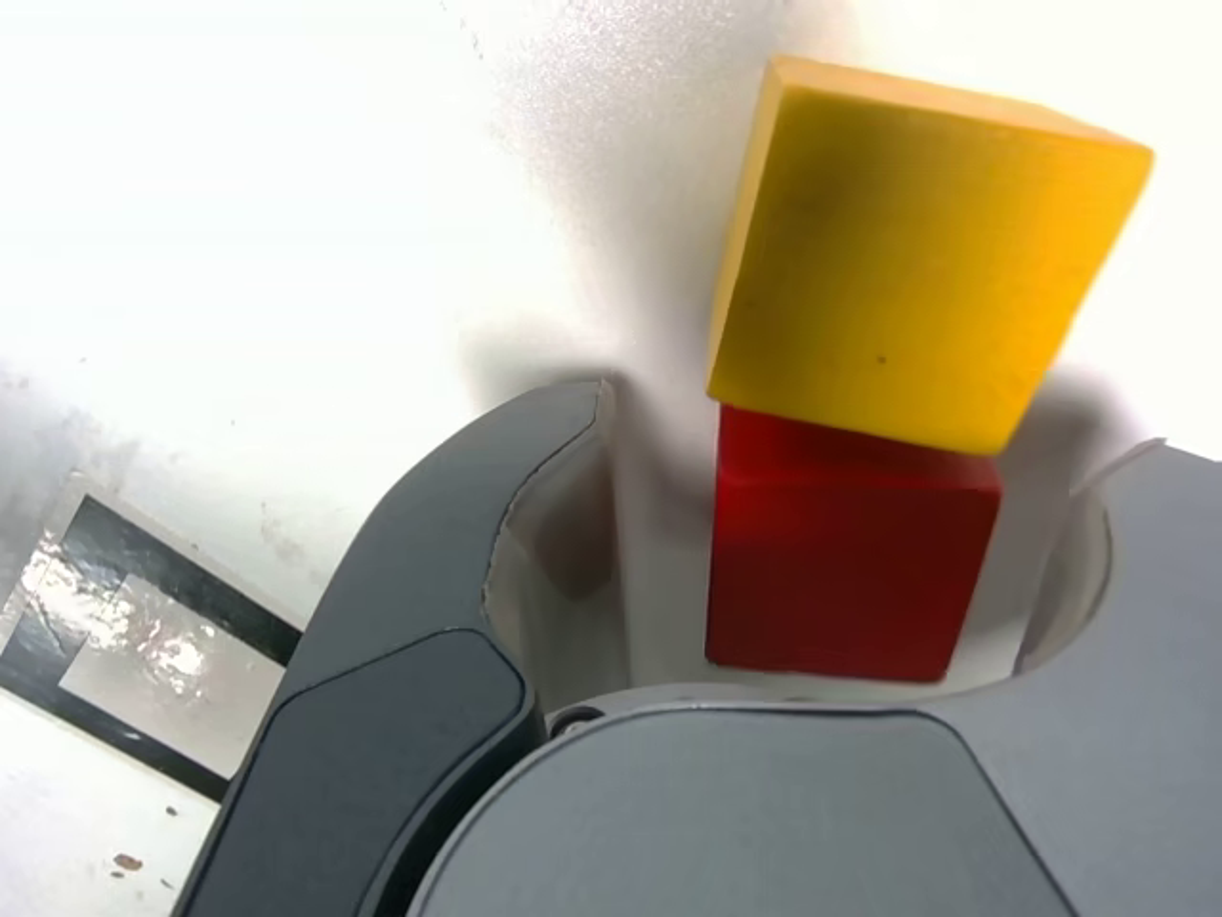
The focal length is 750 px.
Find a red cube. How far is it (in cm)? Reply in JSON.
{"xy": [852, 553], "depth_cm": 10.9}
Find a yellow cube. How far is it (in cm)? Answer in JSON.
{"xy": [917, 256], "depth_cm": 8.5}
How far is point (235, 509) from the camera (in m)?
0.180
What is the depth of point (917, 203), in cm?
8.3
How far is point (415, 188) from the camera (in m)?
0.131
